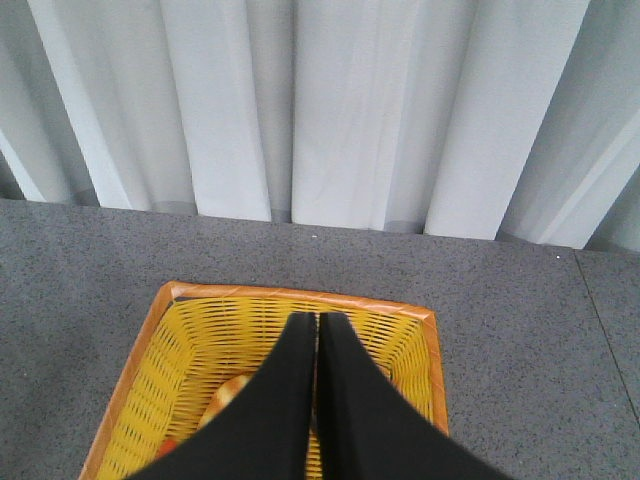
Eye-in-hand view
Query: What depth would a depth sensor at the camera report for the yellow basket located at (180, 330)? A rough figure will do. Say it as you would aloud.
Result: Fifty centimetres.
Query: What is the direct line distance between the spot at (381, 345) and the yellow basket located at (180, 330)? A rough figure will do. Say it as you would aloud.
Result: Twenty-one centimetres.
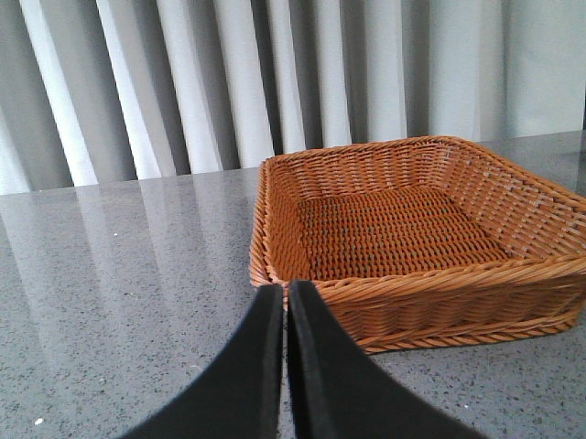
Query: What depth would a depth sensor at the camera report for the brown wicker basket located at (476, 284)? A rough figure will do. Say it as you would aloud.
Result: Twenty-five centimetres.
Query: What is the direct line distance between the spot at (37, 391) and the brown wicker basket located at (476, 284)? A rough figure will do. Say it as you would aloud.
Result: Twenty-nine centimetres.
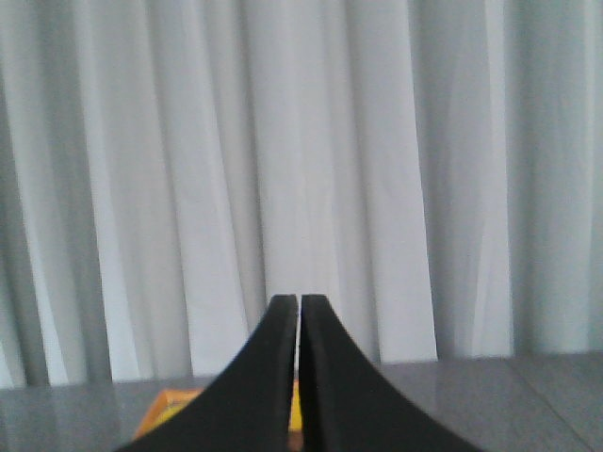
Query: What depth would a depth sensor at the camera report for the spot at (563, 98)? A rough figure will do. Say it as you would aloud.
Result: Seventy centimetres.
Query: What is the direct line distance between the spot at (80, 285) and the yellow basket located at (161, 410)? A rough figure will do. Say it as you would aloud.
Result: Thirty-three centimetres.
